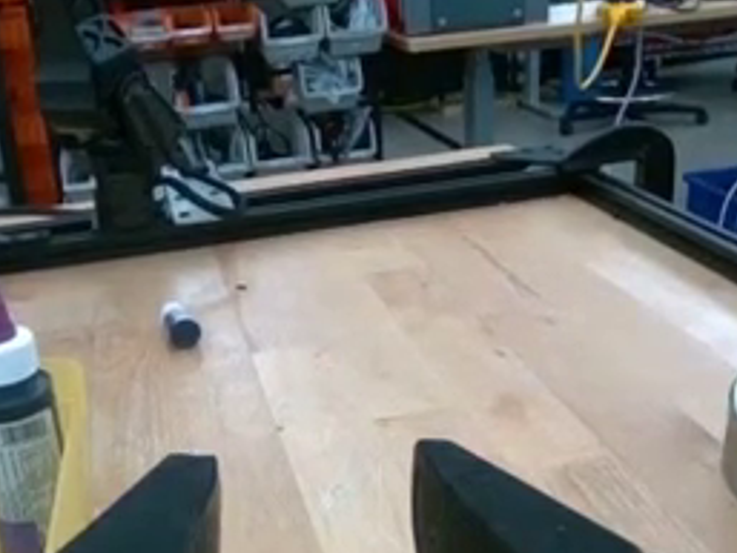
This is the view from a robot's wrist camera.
The camera's distance to the surface at (486, 104) is greater than its distance to the surface at (32, 296) by 7 ft.
Relative to the camera, the surface at (514, 104) sits at a depth of 13 ft.
The depth at the surface at (256, 159) is 8 ft.
The photo places the surface at (325, 47) at a depth of 8 ft.
The 3D distance between the surface at (32, 296) and the surface at (514, 104) comes to 11 ft.
The distance of the surface at (256, 159) from the surface at (325, 47) is about 1 ft.
The distance between the lens and the surface at (391, 12) is 8 ft.
